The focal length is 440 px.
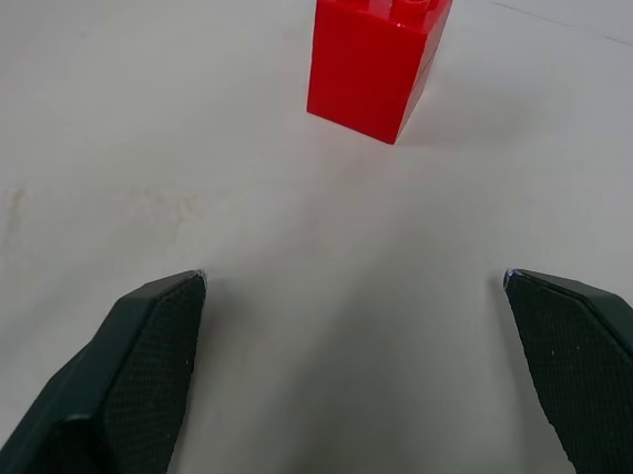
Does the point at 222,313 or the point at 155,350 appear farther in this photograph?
the point at 222,313

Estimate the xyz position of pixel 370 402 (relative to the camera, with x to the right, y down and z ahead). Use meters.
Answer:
(0.011, 0.034, 0.090)

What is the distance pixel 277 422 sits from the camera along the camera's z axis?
0.087 m

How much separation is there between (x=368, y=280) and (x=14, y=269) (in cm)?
8.4

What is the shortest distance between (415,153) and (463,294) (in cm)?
4.8

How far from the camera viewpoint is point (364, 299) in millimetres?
104

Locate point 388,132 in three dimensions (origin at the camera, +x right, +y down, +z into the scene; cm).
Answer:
(2.2, -3.2, 13.3)

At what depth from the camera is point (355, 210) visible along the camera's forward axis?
119 mm

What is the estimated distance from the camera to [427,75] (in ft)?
0.481

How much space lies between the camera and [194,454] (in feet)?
0.270

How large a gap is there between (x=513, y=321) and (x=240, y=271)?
0.216ft

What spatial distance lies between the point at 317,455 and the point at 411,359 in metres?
0.029

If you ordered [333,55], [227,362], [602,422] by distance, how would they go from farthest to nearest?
[333,55] → [227,362] → [602,422]

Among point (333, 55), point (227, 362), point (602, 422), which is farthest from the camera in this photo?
point (333, 55)

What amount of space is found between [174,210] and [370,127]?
0.063 m

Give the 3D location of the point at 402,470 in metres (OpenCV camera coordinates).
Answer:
(0.017, 0.045, 0.083)

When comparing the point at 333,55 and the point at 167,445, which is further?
the point at 333,55

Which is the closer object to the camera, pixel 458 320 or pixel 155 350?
pixel 155 350

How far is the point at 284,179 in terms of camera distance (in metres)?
0.124

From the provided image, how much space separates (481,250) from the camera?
114 mm

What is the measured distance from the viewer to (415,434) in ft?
0.286

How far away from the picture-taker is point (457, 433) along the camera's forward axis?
8.8cm
